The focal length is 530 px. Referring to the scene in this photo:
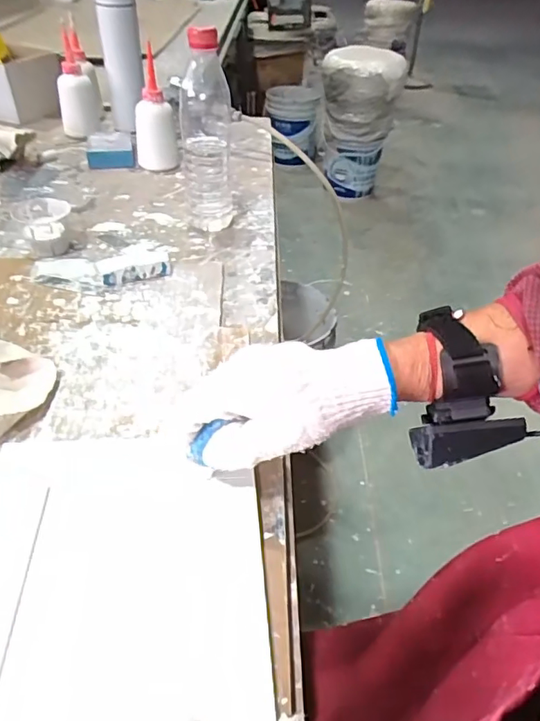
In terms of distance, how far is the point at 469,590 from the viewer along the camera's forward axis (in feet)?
1.165

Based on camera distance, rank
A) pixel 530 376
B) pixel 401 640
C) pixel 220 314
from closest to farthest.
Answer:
pixel 530 376
pixel 401 640
pixel 220 314

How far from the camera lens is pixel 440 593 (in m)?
0.360

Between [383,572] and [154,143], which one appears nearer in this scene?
[154,143]

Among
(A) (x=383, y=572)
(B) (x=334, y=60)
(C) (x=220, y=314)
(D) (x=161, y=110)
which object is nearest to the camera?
(C) (x=220, y=314)

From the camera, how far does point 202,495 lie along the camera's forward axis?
356 mm

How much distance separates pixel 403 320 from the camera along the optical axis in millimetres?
1862

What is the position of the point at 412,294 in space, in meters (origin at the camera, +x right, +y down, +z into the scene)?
(0.552, -0.253, 2.036)

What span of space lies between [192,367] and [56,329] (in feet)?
0.466

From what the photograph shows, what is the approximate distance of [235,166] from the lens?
2.810 ft

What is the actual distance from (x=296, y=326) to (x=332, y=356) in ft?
3.387

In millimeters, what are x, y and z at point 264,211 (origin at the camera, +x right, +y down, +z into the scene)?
(-8, -203, 722)

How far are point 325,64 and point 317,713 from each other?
98.52 inches

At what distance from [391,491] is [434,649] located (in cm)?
98.6

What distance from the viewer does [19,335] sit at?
49.3 cm

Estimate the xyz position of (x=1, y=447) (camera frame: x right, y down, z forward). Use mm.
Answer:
(-197, 64, 387)

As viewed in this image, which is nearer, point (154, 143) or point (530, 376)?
point (530, 376)

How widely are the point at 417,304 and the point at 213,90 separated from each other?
1.390m

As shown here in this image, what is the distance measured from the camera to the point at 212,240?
0.656 metres

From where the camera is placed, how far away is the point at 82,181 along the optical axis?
77.8 cm

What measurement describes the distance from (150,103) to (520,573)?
72.4 centimetres

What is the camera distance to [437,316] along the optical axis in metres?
0.335

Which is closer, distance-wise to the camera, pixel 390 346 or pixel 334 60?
pixel 390 346
